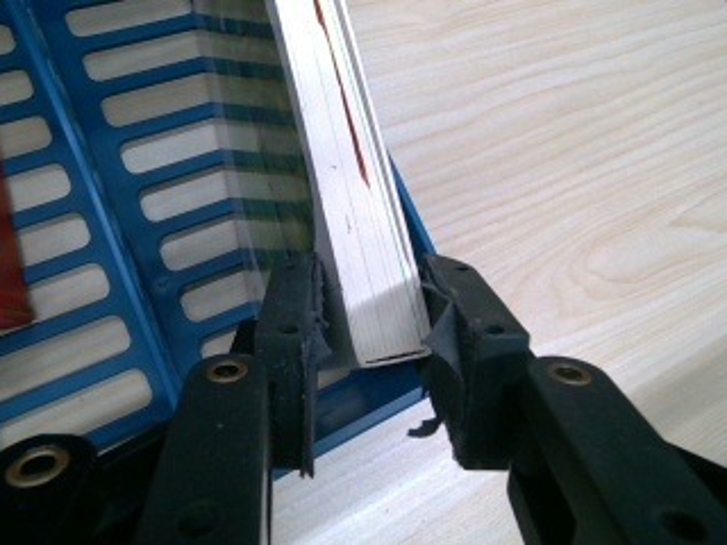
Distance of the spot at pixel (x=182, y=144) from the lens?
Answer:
about 22.3 centimetres
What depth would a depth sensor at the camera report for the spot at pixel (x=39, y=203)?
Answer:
about 19.9 centimetres
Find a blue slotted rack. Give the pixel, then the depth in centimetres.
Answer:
(x=92, y=282), 19.8 centimetres
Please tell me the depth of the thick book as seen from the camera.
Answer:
about 10.3 centimetres
